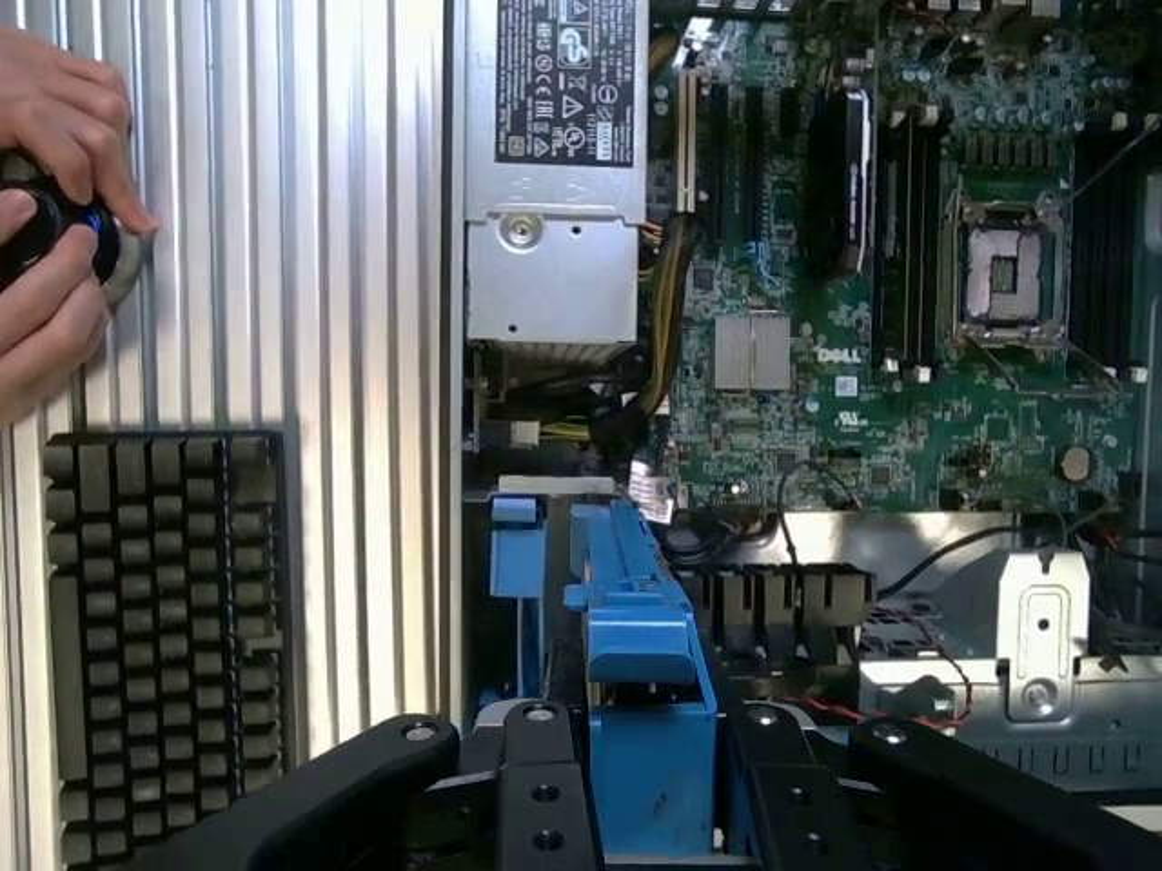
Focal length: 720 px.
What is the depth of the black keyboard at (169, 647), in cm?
38.0
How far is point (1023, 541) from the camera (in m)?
0.451
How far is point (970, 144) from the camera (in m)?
0.416
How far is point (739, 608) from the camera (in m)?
0.349
